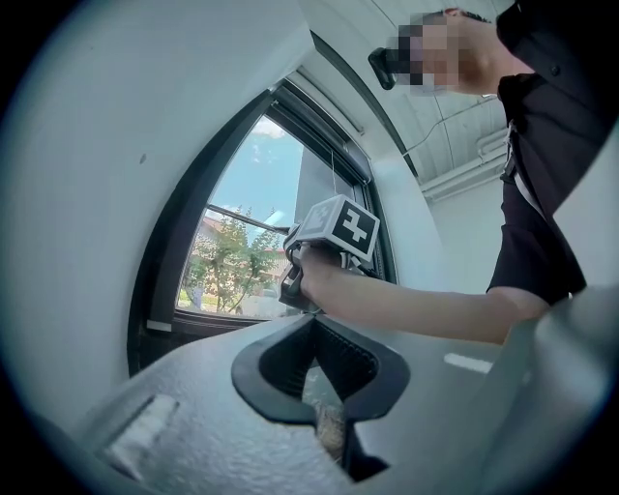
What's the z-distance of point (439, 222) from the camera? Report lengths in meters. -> About 1.724 meters from the camera.
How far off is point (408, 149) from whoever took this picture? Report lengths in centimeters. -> The camera is 131.1 centimeters from point (408, 149).
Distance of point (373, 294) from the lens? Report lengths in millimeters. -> Maybe 142 millimeters.
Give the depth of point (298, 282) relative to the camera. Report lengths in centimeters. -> It's roughly 21.8 centimeters from the lens.
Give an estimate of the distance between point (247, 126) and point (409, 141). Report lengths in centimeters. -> About 173.5 centimeters apart.
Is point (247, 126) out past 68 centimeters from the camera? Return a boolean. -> False
